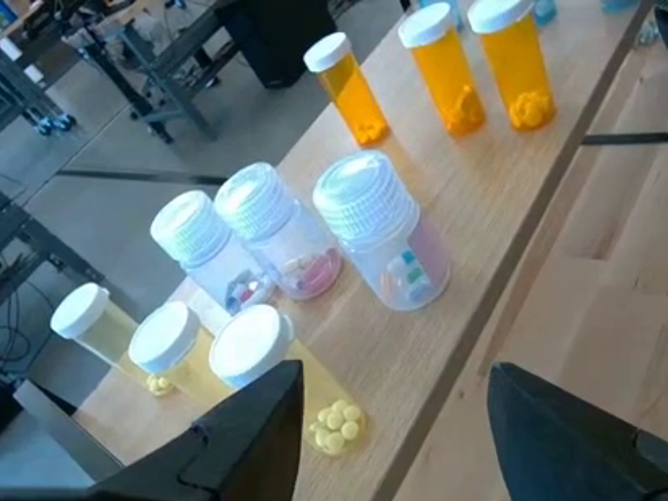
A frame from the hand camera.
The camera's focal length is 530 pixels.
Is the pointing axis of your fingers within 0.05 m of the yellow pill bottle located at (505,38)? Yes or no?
no
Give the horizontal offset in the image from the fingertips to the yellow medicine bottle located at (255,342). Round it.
4 cm left
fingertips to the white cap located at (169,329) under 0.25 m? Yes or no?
yes
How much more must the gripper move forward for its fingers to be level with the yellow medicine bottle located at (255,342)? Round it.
approximately 4 cm
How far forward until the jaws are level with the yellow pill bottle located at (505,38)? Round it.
approximately 15 cm
